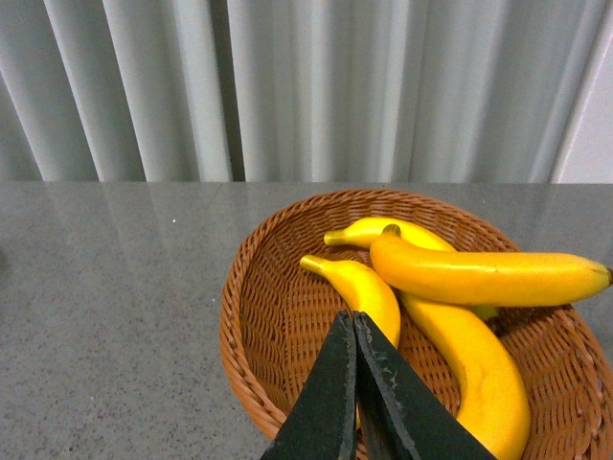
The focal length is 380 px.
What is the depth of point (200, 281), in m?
0.413
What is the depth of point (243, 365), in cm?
23.6
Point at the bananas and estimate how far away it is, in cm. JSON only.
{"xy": [480, 279], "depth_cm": 28.6}
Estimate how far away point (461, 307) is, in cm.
30.9
